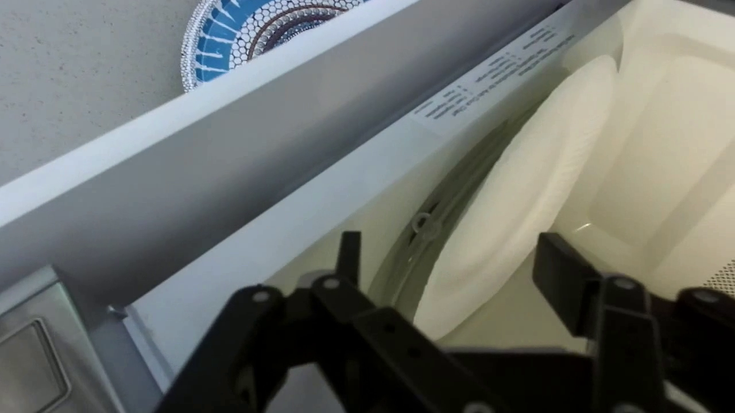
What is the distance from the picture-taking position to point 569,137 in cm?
31.6

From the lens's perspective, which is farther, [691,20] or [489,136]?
[691,20]

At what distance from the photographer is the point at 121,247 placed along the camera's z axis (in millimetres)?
166

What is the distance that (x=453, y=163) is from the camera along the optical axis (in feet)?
0.758

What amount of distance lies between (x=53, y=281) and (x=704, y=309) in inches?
7.34

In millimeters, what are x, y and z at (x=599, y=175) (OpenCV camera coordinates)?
(228, -32, 419)

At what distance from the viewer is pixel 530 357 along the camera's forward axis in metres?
0.094

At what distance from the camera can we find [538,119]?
225 mm

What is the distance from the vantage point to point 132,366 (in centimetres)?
13.3

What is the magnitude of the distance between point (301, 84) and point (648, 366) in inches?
6.21

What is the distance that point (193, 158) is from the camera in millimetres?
167

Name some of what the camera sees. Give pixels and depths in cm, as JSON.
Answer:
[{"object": "turntable", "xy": [445, 209], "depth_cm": 24.3}, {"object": "white plate", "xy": [517, 201], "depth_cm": 32.6}, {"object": "microwave", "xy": [321, 207], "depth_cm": 19.0}]

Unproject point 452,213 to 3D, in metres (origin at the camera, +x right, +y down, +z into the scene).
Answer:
(0.048, 0.003, 0.244)

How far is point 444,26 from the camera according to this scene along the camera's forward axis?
0.231 m

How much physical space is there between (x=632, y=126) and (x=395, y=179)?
10.90 inches

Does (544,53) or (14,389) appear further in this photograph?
(544,53)

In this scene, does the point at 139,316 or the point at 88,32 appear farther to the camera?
the point at 88,32
